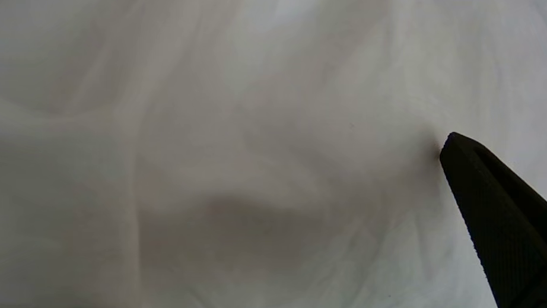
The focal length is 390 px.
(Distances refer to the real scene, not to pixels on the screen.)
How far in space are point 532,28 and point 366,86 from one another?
0.160m

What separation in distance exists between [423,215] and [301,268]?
0.153ft

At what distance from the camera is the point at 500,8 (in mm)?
192

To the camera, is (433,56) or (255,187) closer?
(255,187)

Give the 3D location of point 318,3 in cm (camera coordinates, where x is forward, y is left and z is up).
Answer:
(13.1, -1.5, 5.1)

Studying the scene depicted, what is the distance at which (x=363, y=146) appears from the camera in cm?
12.6

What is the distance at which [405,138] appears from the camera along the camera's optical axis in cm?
13.1

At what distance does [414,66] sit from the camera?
14.3 cm

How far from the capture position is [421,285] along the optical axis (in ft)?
0.437

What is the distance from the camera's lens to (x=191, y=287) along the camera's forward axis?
10.5 cm

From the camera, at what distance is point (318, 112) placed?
121 mm

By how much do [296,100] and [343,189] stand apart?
0.105ft

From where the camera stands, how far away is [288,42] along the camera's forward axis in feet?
0.404

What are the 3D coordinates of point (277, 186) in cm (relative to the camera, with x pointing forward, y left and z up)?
(11.4, -0.1, -1.0)

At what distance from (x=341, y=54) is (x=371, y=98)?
18 millimetres

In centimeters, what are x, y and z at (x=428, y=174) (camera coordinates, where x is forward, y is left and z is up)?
(13.3, -5.3, -0.7)

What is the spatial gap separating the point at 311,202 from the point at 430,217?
0.045 meters

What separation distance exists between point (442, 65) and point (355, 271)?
0.284 feet

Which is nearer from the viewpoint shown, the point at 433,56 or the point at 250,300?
the point at 250,300

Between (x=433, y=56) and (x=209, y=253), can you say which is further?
(x=433, y=56)

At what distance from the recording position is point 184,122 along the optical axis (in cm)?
10.2
